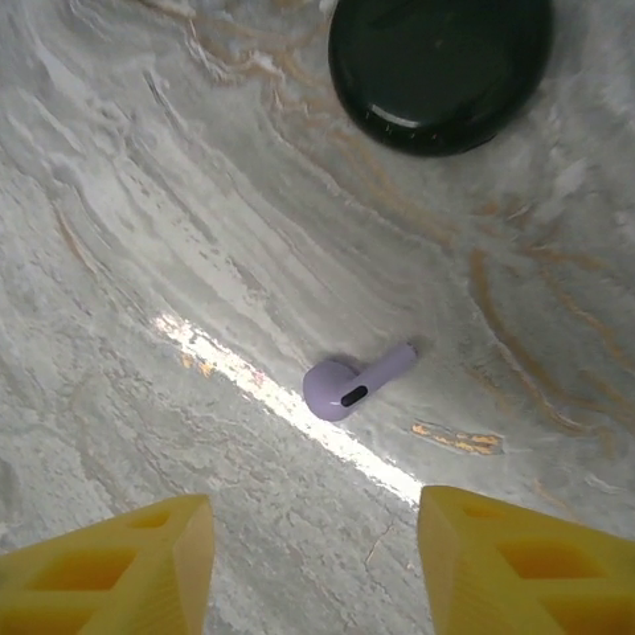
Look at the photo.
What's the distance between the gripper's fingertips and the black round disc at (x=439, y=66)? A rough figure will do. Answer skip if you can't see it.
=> 10 centimetres.
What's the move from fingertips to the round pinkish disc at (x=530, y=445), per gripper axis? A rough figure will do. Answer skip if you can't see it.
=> skip
